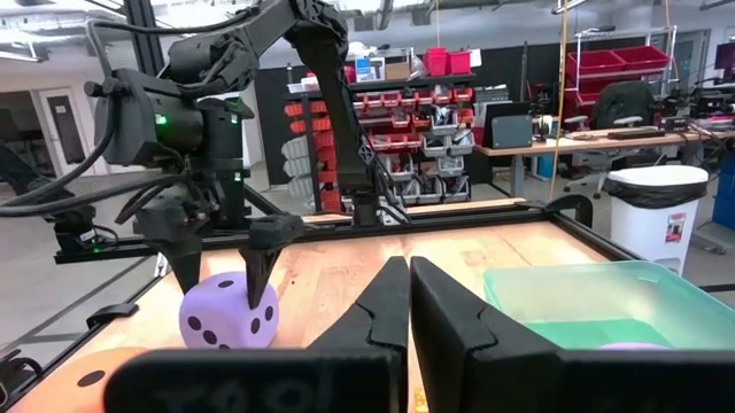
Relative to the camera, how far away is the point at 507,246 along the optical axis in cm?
64.6

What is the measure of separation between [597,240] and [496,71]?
447.2 centimetres

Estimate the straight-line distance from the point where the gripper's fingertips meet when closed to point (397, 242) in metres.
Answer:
0.600

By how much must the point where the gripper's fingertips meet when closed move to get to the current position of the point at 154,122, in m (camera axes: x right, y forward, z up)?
(-0.190, 0.201, 0.091)

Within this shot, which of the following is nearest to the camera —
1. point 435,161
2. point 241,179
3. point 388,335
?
point 388,335

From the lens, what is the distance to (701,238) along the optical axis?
253.6 centimetres

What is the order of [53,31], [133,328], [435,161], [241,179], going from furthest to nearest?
[53,31] > [435,161] > [133,328] > [241,179]

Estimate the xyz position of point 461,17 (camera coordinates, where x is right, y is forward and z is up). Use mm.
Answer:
(1155, 4647, 2396)

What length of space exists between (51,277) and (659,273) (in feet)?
12.102

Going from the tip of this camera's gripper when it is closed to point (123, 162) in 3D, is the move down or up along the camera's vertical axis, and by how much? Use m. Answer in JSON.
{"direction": "up", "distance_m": 0.057}

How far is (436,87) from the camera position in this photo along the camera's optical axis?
7.083 ft

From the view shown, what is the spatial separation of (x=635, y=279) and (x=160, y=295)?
24.90 inches

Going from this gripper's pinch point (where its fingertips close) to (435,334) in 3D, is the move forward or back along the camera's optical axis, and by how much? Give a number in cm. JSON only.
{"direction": "back", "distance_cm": 3.4}

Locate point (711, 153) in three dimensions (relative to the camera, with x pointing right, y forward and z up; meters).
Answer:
(2.394, 2.581, 0.388)

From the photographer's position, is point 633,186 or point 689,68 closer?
point 633,186

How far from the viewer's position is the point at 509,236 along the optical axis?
684 millimetres

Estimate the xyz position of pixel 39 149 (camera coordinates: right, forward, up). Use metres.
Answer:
(-3.992, 4.471, 0.714)

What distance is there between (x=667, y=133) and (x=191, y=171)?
274.6cm

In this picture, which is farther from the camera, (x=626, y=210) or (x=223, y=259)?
(x=626, y=210)

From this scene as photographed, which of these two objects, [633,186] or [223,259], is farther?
[633,186]

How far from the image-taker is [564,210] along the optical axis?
2.449ft

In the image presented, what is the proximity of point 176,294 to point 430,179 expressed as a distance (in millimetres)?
1959

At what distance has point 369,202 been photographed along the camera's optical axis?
0.748 meters

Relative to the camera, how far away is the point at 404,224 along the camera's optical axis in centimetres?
75.4

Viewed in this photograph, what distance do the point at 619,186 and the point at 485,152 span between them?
0.732m

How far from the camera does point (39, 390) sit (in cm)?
26.4

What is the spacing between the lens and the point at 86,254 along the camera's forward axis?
73.8 centimetres
